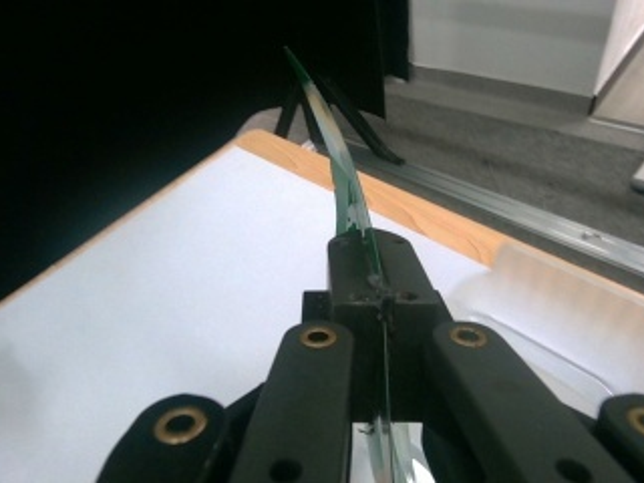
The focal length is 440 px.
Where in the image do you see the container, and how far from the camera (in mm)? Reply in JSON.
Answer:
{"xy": [576, 323], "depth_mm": 317}

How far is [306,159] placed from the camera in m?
0.62

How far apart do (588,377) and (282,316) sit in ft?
0.87

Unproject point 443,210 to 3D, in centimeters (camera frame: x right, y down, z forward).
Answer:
(14.0, -3.6, 50.4)

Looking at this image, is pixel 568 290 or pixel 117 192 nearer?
pixel 568 290

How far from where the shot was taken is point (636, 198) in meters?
1.19

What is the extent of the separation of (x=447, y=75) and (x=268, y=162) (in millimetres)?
1344

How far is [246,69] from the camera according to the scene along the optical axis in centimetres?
139.6

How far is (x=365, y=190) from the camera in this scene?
1.822ft

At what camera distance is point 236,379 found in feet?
1.31

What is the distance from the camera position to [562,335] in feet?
1.10

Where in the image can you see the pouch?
(337, 168)

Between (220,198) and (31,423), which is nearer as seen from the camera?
(31,423)

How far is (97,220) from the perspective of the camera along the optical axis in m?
1.21

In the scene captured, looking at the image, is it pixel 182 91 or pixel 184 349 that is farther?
pixel 182 91

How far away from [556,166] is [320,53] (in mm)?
834

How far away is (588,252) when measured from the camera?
1098 mm

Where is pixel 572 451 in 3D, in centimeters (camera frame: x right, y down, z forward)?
(2.8, 2.4, 4.8)

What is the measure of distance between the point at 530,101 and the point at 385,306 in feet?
5.58
